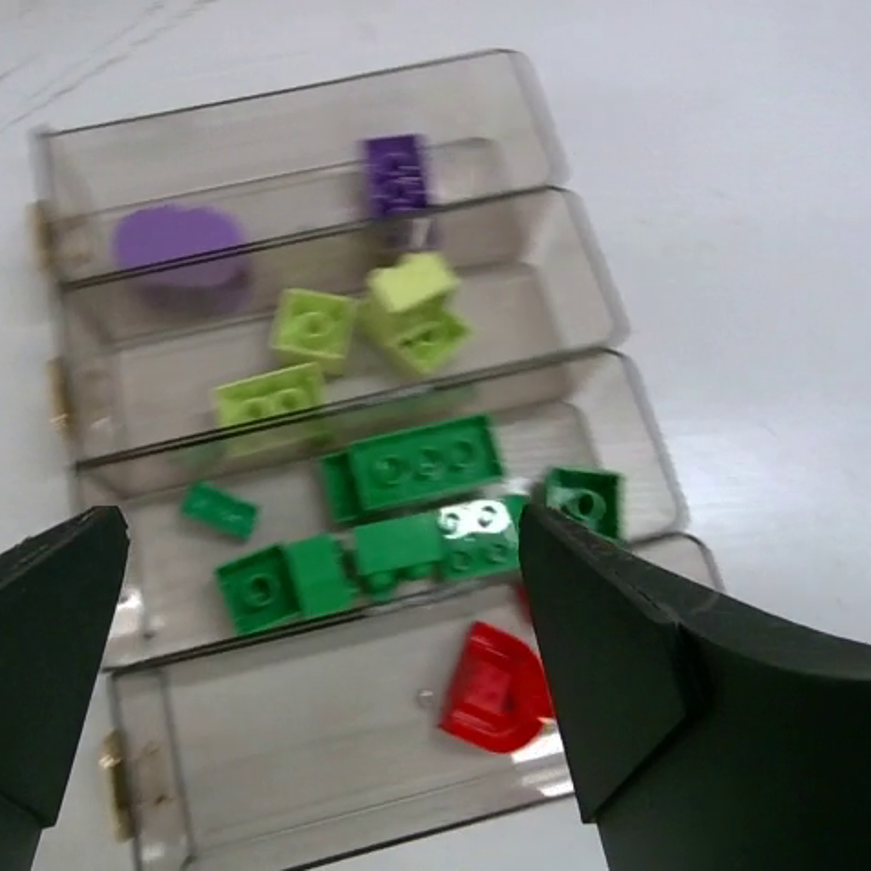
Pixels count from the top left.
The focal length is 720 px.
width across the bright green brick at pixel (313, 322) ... 1.4 inches
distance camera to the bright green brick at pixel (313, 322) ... 13.2 inches
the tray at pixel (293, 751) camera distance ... 11.9 inches
